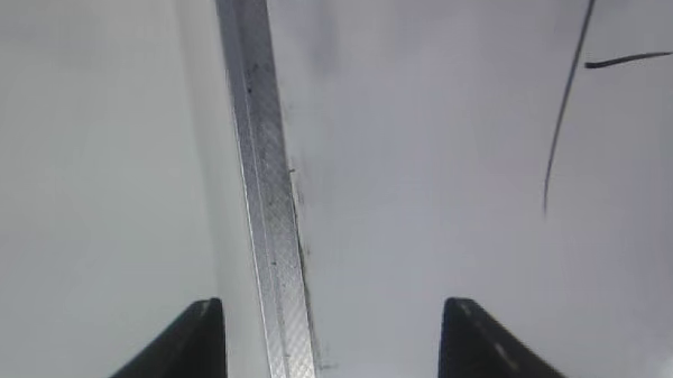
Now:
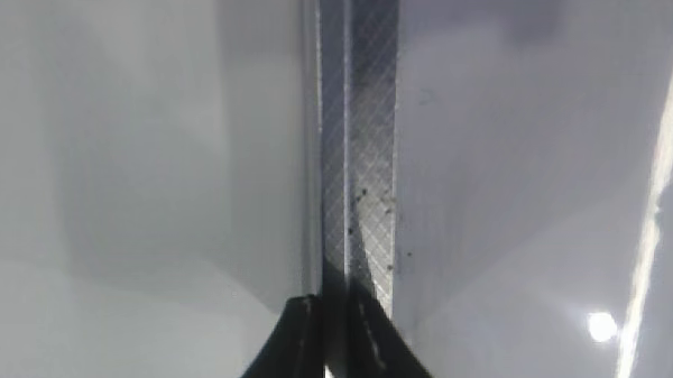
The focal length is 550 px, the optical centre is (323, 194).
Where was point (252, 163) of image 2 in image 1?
[192, 73]
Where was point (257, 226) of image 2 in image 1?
[199, 115]
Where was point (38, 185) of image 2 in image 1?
[67, 90]
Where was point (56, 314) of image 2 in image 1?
[79, 175]
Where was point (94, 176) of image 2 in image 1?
[98, 84]
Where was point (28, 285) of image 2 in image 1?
[62, 155]
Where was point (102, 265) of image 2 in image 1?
[105, 142]
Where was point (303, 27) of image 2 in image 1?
out of view
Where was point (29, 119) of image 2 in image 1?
[61, 50]
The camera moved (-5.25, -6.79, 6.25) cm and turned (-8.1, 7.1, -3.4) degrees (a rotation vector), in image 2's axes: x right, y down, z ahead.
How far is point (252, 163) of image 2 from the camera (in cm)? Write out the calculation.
Same point in image 1: (192, 73)
Lens distortion: small
With the camera's turn undone = (192, 73) rotated by (8.1, -7.1, 3.4) degrees = (120, -29)
Shift in y = -29 - 163 = -192 px
Pixels from centre = -29 - 194 = -223 px
Depth = (focal length * move down - pixels from centre * move ahead) / shift = (550 * (-6.79) - (-223) * 6.25) / (-192) = (-3734.5 - (-1393.75)) / (-192) = -2340.75 / (-192) = 12.2 cm
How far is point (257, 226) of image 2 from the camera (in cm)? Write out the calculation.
Same point in image 1: (199, 115)
Lens distortion: small
With the camera's turn undone = (199, 115) rotated by (8.1, -7.1, 3.4) degrees = (127, 19)
Shift in y = 19 - 226 = -207 px
Pixels from centre = 19 - 194 = -175 px
Depth = (focal length * move down - pixels from centre * move ahead) / shift = (550 * (-6.79) - (-175) * 6.25) / (-207) = (-3734.5 - (-1093.75)) / (-207) = -2640.75 / (-207) = 12.8 cm
